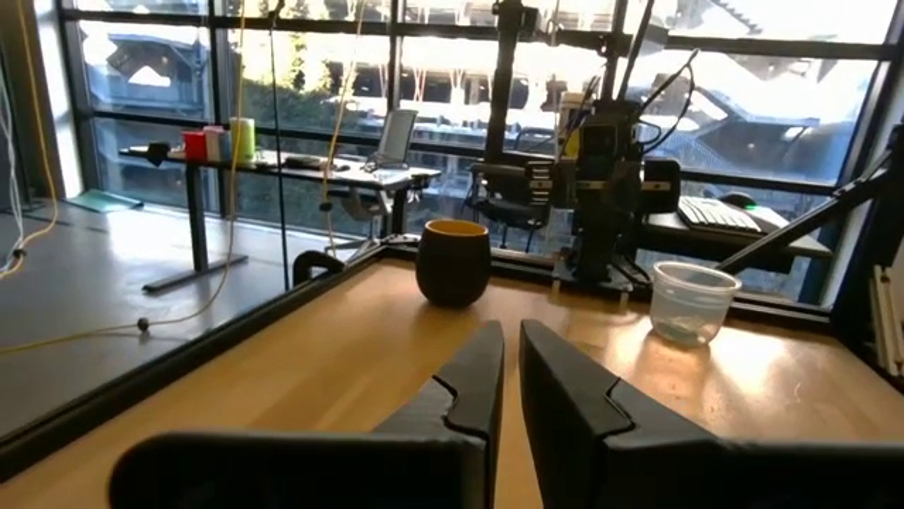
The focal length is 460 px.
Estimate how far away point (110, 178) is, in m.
4.118
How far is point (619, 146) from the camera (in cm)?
57.2
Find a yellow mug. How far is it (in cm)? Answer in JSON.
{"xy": [452, 262], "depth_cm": 59.7}
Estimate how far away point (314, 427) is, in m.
0.373
